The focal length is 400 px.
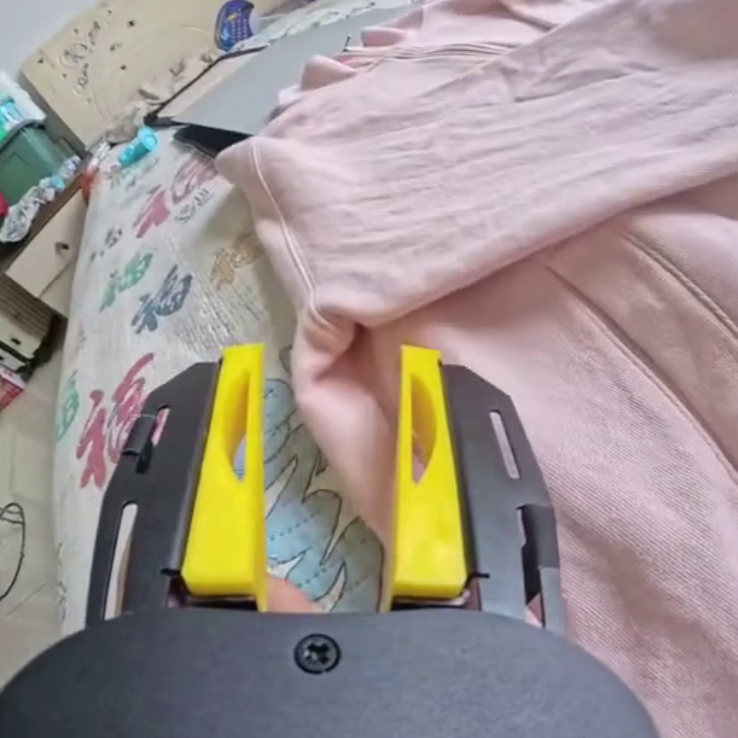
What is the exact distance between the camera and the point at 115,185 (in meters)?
1.138

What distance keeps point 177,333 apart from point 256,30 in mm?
2655

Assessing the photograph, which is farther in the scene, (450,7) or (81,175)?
(81,175)

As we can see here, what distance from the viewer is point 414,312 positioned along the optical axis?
0.872ft

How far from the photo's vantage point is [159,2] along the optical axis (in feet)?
5.415

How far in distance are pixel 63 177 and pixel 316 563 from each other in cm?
249.6

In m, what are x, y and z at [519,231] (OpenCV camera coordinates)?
(0.102, -0.090, 0.248)

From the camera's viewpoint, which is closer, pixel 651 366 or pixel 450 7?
pixel 651 366

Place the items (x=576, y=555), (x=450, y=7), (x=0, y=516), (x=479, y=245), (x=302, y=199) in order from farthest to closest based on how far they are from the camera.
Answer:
(x=0, y=516) > (x=450, y=7) > (x=302, y=199) > (x=479, y=245) > (x=576, y=555)

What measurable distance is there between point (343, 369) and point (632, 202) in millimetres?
224

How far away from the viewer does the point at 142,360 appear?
445 mm

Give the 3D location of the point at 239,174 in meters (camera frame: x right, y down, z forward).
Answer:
(-0.151, -0.232, 0.424)

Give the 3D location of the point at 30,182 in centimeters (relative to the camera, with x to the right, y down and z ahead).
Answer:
(-196.1, -107.1, 163.1)

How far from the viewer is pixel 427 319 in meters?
0.262

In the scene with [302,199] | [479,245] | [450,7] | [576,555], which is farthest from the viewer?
[450,7]

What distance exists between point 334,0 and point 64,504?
2.328 m

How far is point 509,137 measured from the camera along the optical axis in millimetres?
309

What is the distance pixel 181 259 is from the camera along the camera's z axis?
0.541 metres

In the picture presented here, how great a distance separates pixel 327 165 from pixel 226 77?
1.457 metres

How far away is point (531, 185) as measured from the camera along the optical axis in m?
0.265

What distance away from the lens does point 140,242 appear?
0.687m

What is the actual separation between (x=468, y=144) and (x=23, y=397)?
3.131m

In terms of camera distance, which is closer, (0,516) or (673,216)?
(673,216)
